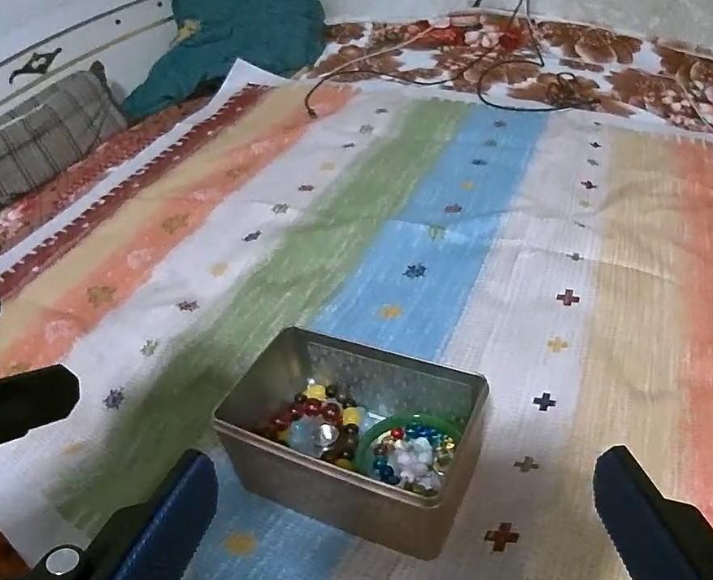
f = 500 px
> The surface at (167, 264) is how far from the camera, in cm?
52.6
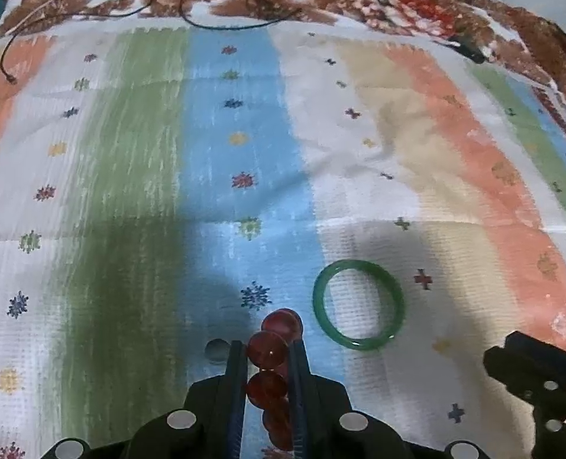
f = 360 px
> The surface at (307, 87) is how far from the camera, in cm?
43.4
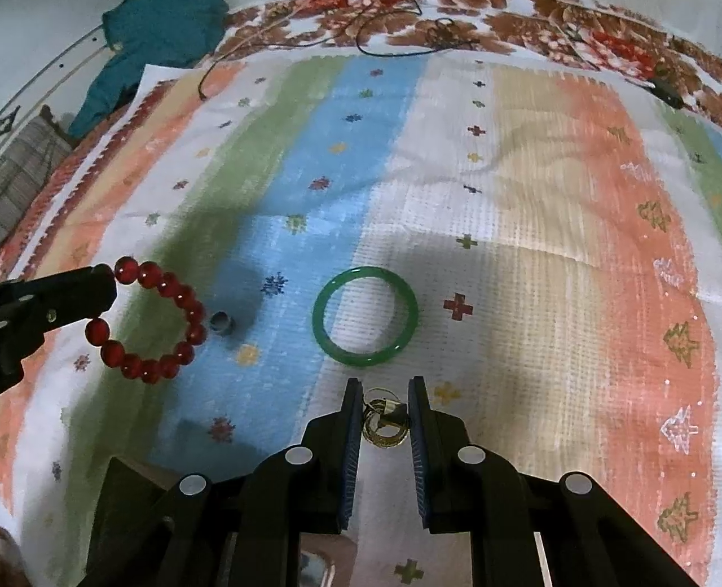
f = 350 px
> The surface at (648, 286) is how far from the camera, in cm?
21.1
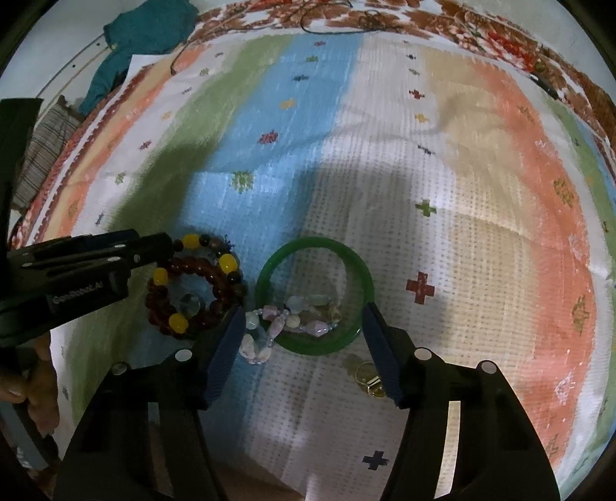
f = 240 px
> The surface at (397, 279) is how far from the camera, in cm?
13.9
